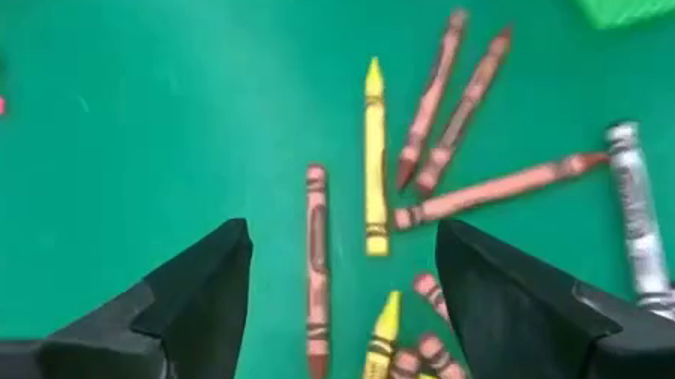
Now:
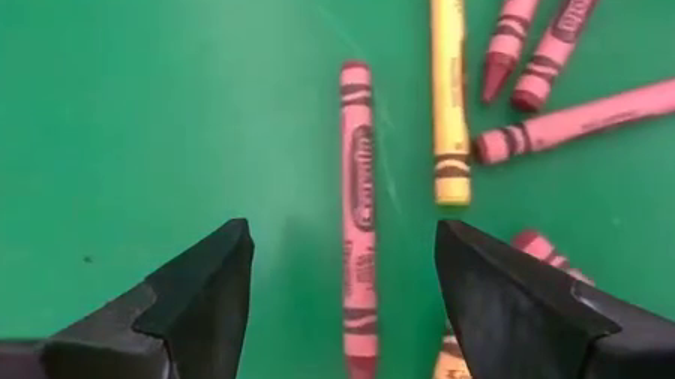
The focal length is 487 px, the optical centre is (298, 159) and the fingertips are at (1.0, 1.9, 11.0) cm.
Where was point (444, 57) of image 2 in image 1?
[372, 161]
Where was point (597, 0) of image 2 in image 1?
[465, 124]
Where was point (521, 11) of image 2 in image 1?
[419, 131]
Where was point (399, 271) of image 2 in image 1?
[342, 300]
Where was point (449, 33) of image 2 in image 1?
[375, 145]
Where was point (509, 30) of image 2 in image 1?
[412, 144]
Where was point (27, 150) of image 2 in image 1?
[94, 223]
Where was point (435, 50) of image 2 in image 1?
[367, 156]
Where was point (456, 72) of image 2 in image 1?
[379, 170]
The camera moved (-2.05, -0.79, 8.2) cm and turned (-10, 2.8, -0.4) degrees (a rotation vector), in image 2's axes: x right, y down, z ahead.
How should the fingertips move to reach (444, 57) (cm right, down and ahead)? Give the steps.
In image 1: (372, 161)
Lens distortion: small
Without the rotation = (372, 161) rotated by (10, -2.8, 0.4) degrees = (349, 76)
Shift in x = 349 - 444 = -95 px
Pixels from centre = 349 - 298 = 51 px
Depth = (focal length × move right - pixels from centre × move ahead) / shift = (487 × (-2.05) - 51 × 8.2) / (-95) = (-998.35 - 418.2) / (-95) = -1416.55 / (-95) = 14.9 cm
Right of the camera = (x - centre x) × depth / focal length = (444 - 298) × 14.9 / 487 = 4.5 cm
Down from the camera = (y - centre y) × depth / focal length = (57 - 159) × 14.9 / 487 = -3.1 cm
Offset = (right, down, depth) - fingertips = (4.5, -3.1, 14.9) - (1.0, 1.9, 11.0) = (3.5, -5.0, 3.9) cm
Between the fingers? no
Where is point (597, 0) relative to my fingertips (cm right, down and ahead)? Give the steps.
In image 1: (465, 124)
Lens distortion: small
Without the rotation = (465, 124) rotated by (10, -2.8, 0.4) degrees = (444, 39)
Shift in x = 444 - 597 = -153 px
Pixels from centre = 444 - 298 = 146 px
Depth = (focal length × move right - pixels from centre × move ahead) / shift = (487 × (-2.05) - 146 × 8.2) / (-153) = (-998.35 - 1197.2) / (-153) = -2195.55 / (-153) = 14.4 cm
Right of the camera ≈ 9.0 cm
Down from the camera ≈ -4.7 cm
Offset = (right, down, depth) - fingertips = (9.0, -4.7, 14.4) - (1.0, 1.9, 11.0) = (8.0, -6.6, 3.4) cm
Between the fingers? no
